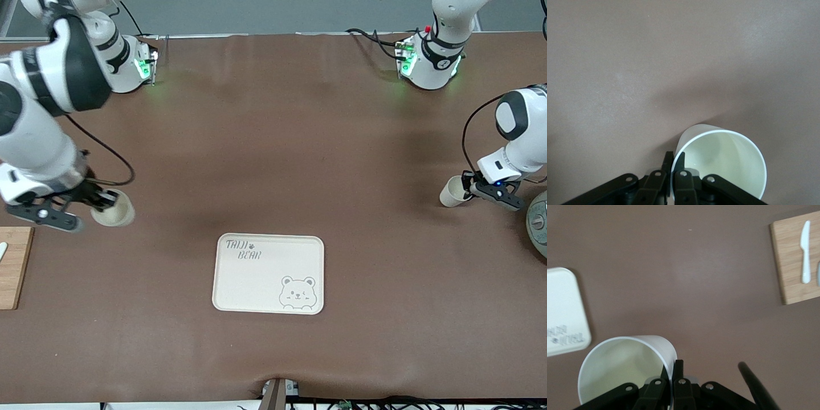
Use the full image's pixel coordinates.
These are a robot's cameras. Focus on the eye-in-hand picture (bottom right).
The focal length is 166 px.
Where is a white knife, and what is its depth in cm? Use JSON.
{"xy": [805, 252], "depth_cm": 46.7}
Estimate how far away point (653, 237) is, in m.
0.44
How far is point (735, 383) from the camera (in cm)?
50.7
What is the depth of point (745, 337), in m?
0.49
